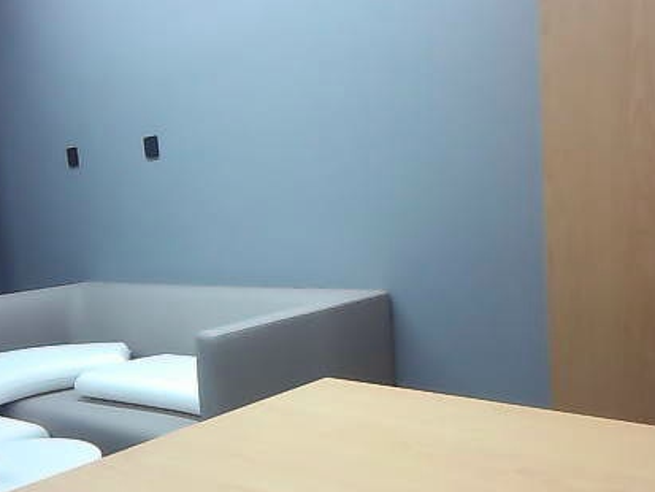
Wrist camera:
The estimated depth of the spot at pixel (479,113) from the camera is 2.14 metres.
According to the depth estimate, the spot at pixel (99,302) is 3.35 metres from the camera.
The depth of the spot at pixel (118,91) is 3.37 metres.
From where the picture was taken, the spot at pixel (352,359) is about 2.30 metres away.
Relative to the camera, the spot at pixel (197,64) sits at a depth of 2.97 metres.
